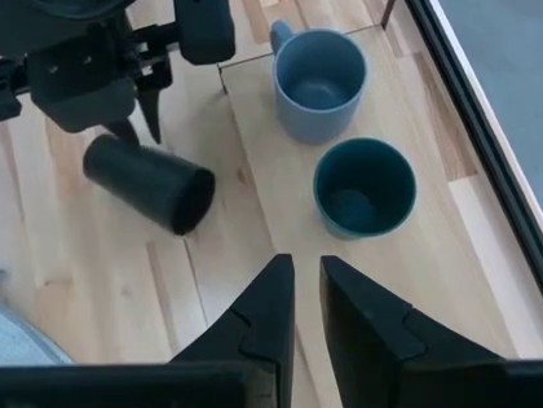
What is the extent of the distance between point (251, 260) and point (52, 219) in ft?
0.794

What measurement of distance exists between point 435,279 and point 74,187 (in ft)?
1.385

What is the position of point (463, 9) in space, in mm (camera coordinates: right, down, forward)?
(691, -697, 1488)

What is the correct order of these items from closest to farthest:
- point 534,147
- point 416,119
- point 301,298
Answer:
point 301,298 → point 416,119 → point 534,147

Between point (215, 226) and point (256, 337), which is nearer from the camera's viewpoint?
point (256, 337)

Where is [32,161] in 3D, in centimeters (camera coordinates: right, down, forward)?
(-29.4, -5.2, 51.8)

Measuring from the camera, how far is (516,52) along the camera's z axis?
143.9cm

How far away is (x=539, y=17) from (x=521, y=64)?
213 millimetres

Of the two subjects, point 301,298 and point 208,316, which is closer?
point 301,298

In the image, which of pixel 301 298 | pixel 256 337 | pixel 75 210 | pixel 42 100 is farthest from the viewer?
pixel 75 210

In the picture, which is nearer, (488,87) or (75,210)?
(75,210)

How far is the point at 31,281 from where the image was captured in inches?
18.99

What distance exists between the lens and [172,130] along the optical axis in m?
0.522

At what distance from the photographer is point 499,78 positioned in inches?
55.65

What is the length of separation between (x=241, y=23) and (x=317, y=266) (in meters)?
0.336

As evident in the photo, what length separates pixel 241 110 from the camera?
47.4cm

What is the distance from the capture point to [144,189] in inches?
16.00

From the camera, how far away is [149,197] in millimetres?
404

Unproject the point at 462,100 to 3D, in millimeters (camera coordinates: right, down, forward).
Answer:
(230, -124, 501)

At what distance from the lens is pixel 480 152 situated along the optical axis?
494 mm

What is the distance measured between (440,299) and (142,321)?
31.6 cm

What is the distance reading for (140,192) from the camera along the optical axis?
40.8cm

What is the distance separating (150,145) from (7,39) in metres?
0.317
